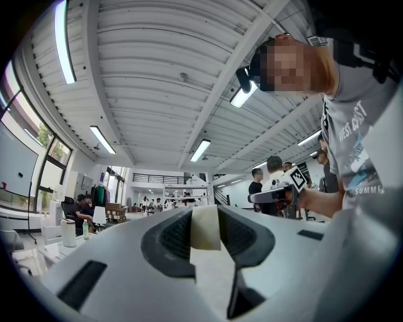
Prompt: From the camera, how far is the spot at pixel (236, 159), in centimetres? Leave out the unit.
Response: 374.6

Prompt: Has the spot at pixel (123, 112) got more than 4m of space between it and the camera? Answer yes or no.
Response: no

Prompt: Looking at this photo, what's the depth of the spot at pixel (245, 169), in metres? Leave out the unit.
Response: 5.589

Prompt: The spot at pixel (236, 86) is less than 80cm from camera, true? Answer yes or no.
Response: no

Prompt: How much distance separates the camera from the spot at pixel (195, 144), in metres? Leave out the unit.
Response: 2.884

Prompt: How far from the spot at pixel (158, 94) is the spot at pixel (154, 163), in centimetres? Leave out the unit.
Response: 316.2

